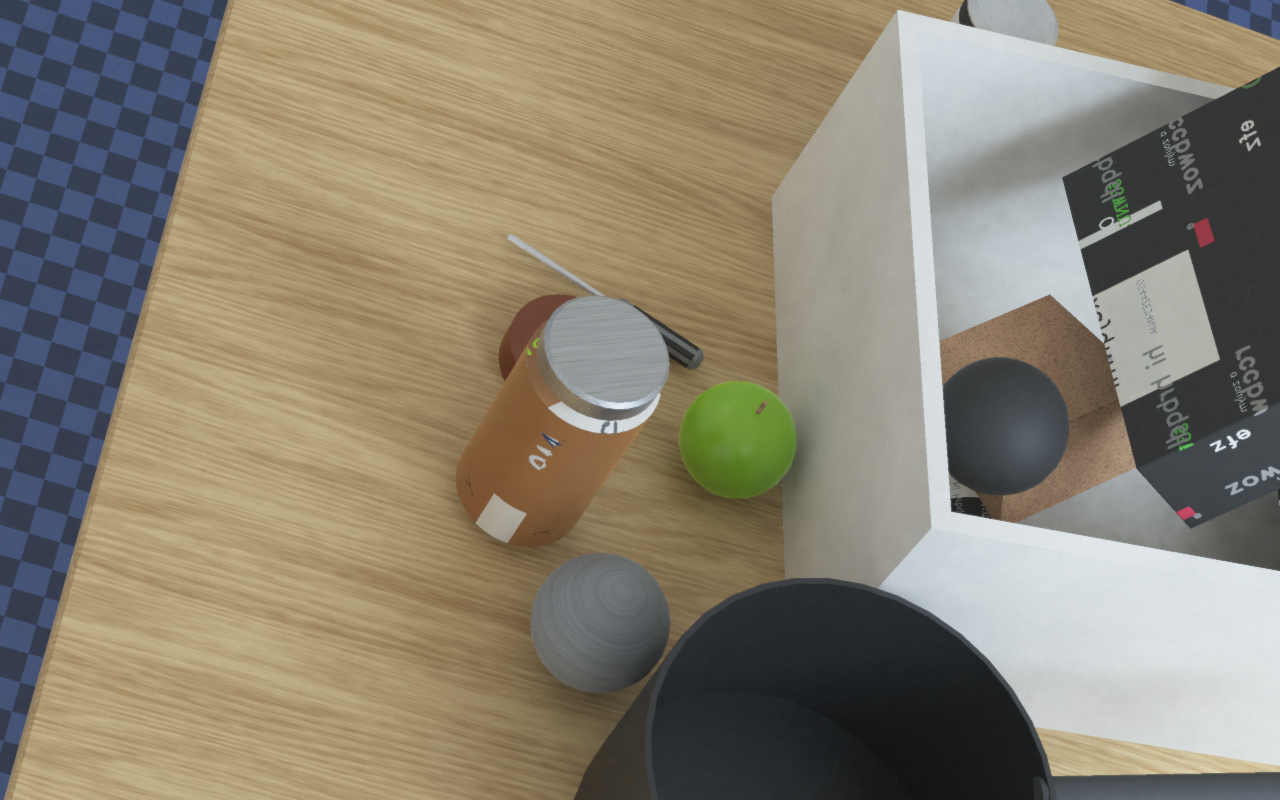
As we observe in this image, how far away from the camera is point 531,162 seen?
5.185ft

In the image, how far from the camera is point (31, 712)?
132.4cm

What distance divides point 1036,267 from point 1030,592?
32.6cm

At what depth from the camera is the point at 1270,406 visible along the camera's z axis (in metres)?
1.364

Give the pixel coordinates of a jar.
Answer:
(562, 420)

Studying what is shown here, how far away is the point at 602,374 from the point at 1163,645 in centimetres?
31.1

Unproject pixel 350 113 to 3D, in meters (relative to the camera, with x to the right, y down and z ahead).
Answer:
(-0.152, -0.151, 1.555)

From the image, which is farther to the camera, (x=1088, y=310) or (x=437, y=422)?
(x=1088, y=310)

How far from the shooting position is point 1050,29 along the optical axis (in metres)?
1.574

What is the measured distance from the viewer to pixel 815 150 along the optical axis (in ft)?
5.154

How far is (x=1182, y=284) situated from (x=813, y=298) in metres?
0.200

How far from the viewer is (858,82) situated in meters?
1.526

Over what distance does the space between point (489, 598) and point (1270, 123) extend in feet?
1.472

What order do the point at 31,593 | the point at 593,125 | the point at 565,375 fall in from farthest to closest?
1. the point at 31,593
2. the point at 593,125
3. the point at 565,375

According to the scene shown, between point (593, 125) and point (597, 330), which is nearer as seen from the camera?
point (597, 330)

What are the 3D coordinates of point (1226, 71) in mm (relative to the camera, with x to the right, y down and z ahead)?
(358, -200, 1803)

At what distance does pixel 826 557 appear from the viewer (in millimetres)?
1449

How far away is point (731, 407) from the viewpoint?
58.10 inches
